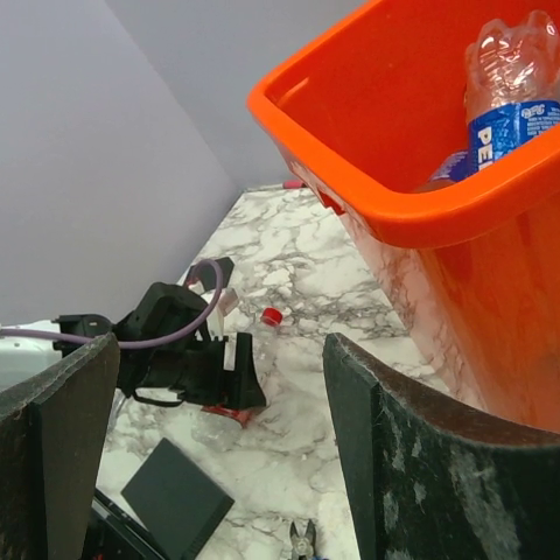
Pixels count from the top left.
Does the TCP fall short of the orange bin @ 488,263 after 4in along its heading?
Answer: No.
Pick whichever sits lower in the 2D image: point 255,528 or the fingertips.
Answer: Point 255,528.
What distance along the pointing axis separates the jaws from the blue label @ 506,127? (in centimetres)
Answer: 19.3cm.
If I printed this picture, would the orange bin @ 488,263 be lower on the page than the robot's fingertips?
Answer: No.
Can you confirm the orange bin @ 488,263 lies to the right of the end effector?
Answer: Yes.
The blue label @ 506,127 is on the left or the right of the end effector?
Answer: Right.
